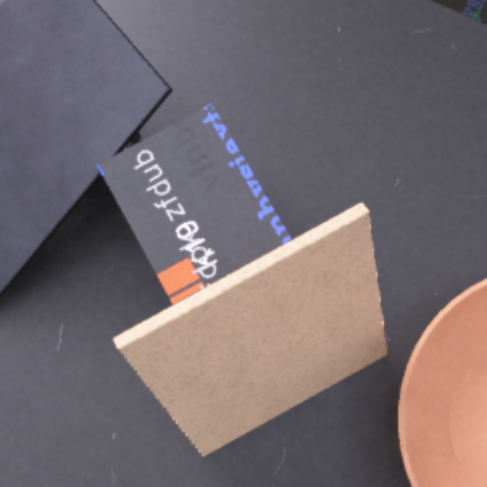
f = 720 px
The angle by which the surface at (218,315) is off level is 66 deg.
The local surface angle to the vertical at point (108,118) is 62 deg.
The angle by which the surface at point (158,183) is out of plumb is 90 deg.
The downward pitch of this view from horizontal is 75 deg.
